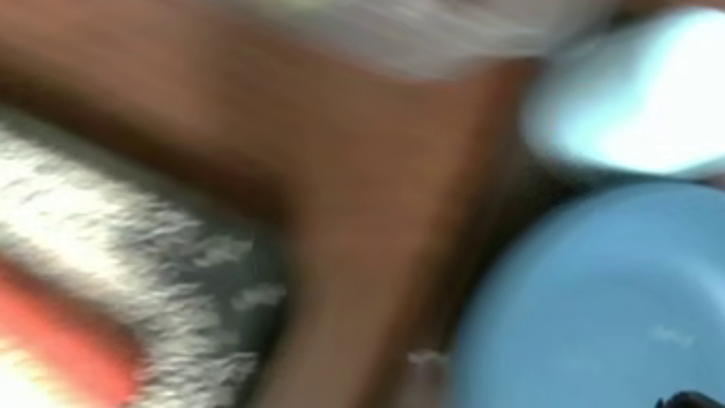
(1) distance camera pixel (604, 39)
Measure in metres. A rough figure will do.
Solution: I'd estimate 0.30 metres.
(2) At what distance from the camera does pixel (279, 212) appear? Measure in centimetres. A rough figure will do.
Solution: Roughly 32 centimetres.
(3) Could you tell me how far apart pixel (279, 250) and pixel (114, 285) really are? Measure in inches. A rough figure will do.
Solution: Approximately 3 inches.
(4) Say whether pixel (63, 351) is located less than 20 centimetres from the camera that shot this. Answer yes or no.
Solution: no
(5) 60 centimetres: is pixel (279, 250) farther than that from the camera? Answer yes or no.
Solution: no
